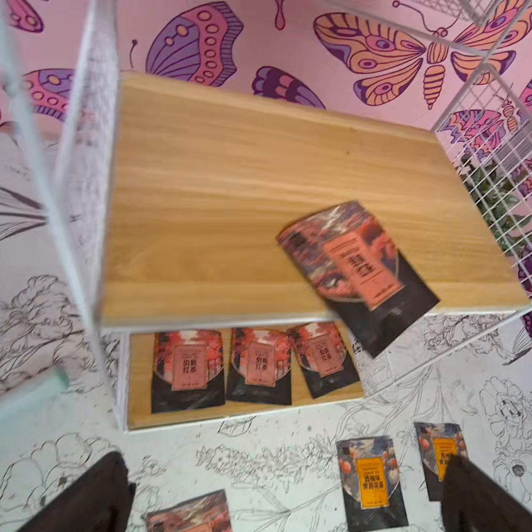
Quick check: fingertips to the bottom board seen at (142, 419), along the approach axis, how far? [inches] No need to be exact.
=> 7in or so.
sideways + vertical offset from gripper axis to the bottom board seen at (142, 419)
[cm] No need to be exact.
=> Move the gripper 15cm left and 18cm down.
